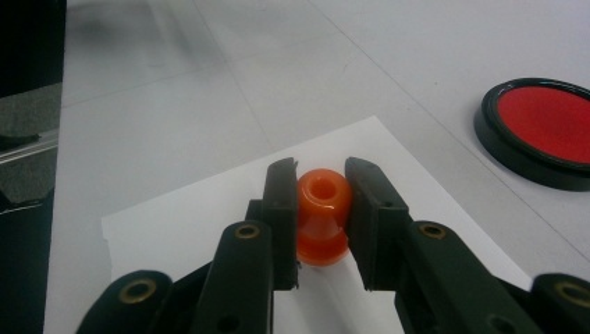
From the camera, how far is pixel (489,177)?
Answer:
0.146 m
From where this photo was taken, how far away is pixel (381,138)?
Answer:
0.163 m
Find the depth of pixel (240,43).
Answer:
0.226 m
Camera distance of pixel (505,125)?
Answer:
0.149 m
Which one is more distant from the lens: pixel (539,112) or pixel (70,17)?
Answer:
pixel (70,17)
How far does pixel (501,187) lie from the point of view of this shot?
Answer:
0.142 m
